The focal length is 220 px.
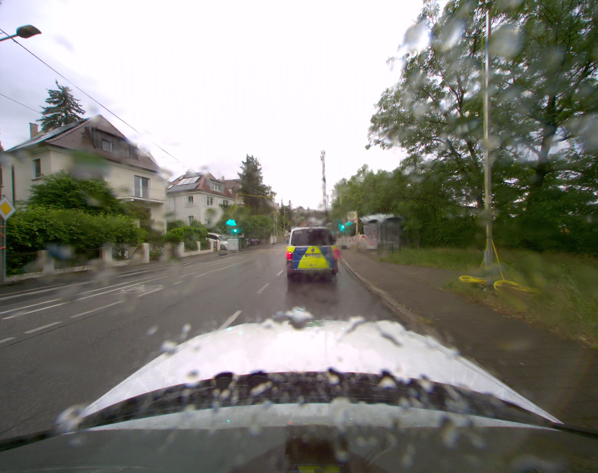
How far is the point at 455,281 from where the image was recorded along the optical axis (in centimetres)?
505

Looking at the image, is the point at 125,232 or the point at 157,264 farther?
the point at 157,264

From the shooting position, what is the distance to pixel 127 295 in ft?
19.5

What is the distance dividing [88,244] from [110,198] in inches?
205

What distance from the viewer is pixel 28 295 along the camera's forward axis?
20.3 feet

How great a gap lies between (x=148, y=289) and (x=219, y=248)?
17014 mm

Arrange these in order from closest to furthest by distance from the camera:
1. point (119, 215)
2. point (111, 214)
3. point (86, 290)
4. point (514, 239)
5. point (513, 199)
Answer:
point (86, 290) < point (514, 239) < point (111, 214) < point (119, 215) < point (513, 199)

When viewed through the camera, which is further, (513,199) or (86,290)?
(513,199)

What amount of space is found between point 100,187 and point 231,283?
13.4m

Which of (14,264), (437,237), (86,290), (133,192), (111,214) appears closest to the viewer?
(86,290)

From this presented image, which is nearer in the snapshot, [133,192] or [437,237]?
[437,237]

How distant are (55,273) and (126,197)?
12.8 m

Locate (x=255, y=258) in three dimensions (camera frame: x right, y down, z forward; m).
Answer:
(-3.46, 1.65, 16.28)

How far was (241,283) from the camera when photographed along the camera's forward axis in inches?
302

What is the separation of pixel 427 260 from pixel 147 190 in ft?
82.2

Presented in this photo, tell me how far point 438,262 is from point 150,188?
24341 mm

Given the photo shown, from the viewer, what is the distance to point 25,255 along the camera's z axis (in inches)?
323

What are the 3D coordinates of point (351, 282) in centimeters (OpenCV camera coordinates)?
(164, 158, 751)

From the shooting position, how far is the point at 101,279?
8.25 metres

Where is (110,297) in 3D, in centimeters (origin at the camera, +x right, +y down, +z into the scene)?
(-499, 160, 580)

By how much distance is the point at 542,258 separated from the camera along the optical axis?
924 cm

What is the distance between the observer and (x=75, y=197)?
42.8ft

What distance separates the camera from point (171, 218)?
32525 mm
